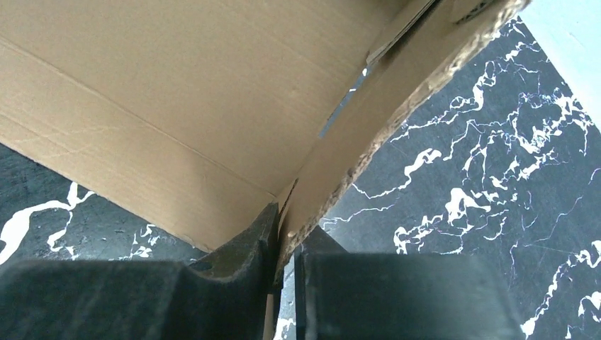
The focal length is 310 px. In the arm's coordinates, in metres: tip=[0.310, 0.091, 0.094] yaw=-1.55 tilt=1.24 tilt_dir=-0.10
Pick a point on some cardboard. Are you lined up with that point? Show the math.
Cardboard: at (169, 98)
Spot straight below the gripper: (284, 209)
Error right in the image ≈ -0.063 m
Error up in the image ≈ 0.075 m
Image right, in the arm's axes = (cos(yaw), sin(yaw)) = (cos(-1.55), sin(-1.55)) = (0.021, -1.000)
Image up, in the arm's axes = (-sin(yaw), cos(yaw)) = (1.000, 0.021)
Move = error right · image right + error up · image up = -0.063 · (0.021, -1.000) + 0.075 · (1.000, 0.021) = (0.074, 0.065) m
New position = tip + move = (0.310, 0.091) + (0.074, 0.065) = (0.384, 0.156) m
Length of the move = √(0.074² + 0.065²) = 0.098 m
Lined up (within 0.02 m)? 0.098 ≥ 0.02, so no
